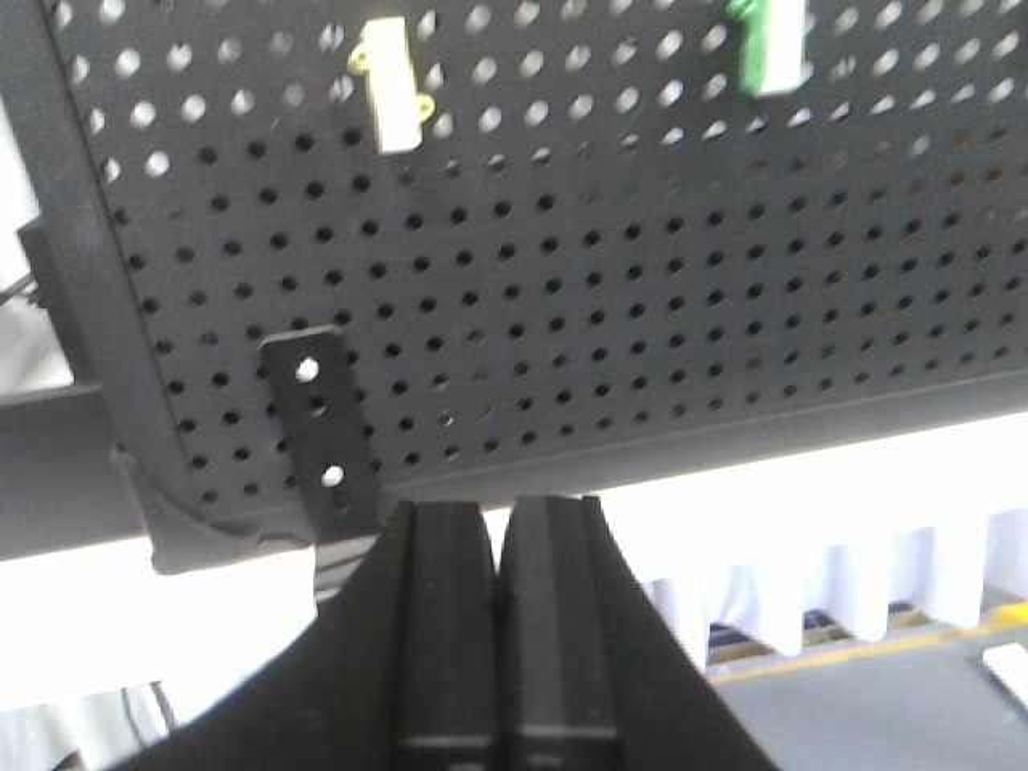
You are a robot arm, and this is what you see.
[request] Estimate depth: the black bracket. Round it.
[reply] The distance from the camera to the black bracket is 12 inches.
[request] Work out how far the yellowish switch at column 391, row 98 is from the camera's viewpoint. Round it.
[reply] Along the camera's viewing axis, the yellowish switch at column 391, row 98 is 10 inches out.
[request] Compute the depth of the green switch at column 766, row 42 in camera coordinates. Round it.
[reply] The distance from the camera to the green switch at column 766, row 42 is 10 inches.
